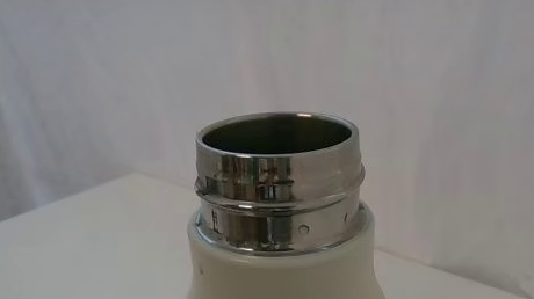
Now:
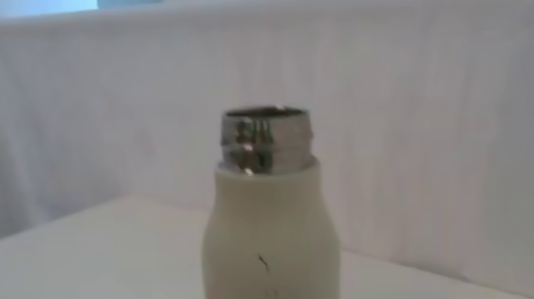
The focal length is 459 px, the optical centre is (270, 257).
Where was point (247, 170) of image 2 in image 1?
[246, 246]
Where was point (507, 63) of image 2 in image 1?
out of view
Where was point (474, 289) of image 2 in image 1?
out of view
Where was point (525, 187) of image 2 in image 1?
out of view
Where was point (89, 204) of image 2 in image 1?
[91, 183]
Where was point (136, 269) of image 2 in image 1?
[133, 271]
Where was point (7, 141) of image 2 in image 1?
[3, 112]
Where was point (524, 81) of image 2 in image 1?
out of view
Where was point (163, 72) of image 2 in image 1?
[164, 34]
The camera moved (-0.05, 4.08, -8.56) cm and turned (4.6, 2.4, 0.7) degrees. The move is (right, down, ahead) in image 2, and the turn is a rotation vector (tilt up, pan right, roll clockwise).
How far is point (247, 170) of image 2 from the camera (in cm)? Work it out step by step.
Match in image 1: (246, 246)
Lens distortion: small
With the camera's turn undone = (246, 246) rotated by (-4.6, -2.4, -0.7) degrees = (227, 283)
Disparity in y = 283 − 170 = 113 px
Pixels from centre = 283 − 257 = 26 px
Depth = (focal length × move down − pixels from centre × move ahead) ÷ disparity = (459 × 4.08 − 26 × (-8.56)) ÷ 113 = (1872.72 − (-222.56)) ÷ 113 = 2095.28 ÷ 113 = 18.5 cm
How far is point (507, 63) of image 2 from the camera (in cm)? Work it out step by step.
Match in image 1: out of view, so can't triangulate
Estimated depth ≈ 39.9 cm
